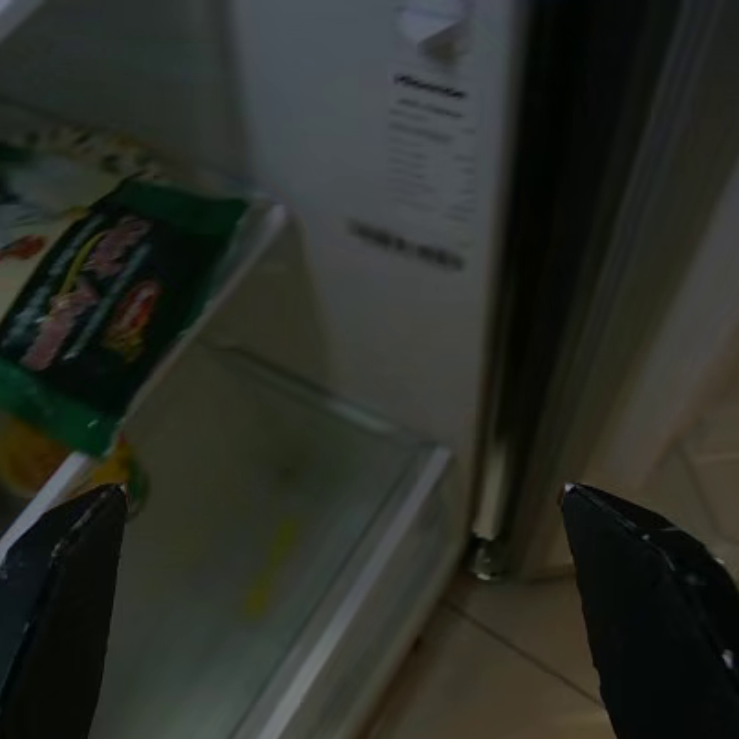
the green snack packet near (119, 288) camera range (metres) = 0.443
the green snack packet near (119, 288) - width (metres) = 0.094
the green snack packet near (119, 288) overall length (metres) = 0.176
